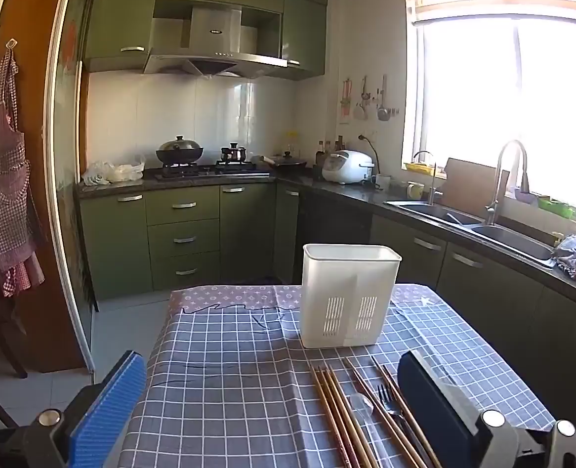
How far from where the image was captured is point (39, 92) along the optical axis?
763mm

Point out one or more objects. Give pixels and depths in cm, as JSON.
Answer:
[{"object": "counter", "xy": [224, 441], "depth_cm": 27.8}, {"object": "white caddy", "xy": [350, 297], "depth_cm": 43.7}]

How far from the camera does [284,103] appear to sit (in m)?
2.481

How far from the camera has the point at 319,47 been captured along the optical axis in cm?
207.9

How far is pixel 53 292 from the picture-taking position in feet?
3.260

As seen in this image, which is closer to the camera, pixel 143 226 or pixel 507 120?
pixel 507 120

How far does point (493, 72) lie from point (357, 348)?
5.566ft

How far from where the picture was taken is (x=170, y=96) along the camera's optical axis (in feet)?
6.534

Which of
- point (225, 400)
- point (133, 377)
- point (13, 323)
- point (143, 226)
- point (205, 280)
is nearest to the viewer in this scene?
point (133, 377)

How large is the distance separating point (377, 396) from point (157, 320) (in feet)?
5.279

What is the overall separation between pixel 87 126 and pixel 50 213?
1.181 meters

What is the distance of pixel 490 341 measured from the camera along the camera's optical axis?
83.0cm

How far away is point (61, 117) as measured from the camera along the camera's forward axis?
42.22 inches

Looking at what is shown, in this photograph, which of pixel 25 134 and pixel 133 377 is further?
pixel 25 134

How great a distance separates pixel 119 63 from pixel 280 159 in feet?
4.433

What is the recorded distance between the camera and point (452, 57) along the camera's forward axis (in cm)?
142.9

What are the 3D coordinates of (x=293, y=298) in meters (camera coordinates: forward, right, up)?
(0.621, 0.011, -0.133)

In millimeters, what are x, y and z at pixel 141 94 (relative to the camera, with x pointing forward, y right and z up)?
(1873, -1039, 1056)
